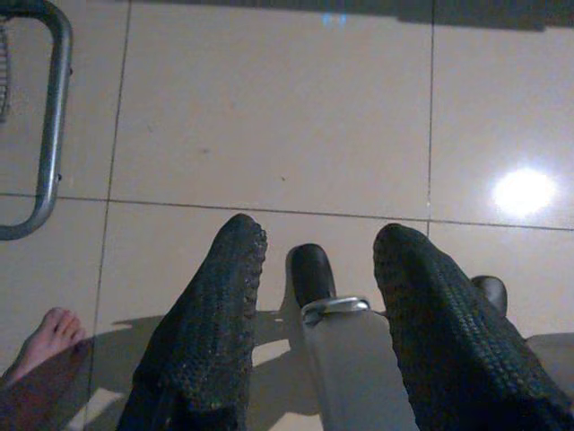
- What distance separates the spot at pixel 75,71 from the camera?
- Its depth is about 66.6 centimeters.
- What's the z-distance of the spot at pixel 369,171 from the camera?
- It's 66.6 centimeters away.
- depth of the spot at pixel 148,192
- It's about 65.8 centimeters away.
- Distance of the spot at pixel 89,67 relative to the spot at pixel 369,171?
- Roughly 54.7 centimeters in a straight line.
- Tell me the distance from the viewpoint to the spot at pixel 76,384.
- About 65.2 centimeters from the camera.
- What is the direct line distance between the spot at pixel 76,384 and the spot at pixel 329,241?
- About 52.0 centimeters apart.
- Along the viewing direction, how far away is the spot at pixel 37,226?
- Roughly 63.6 centimeters.
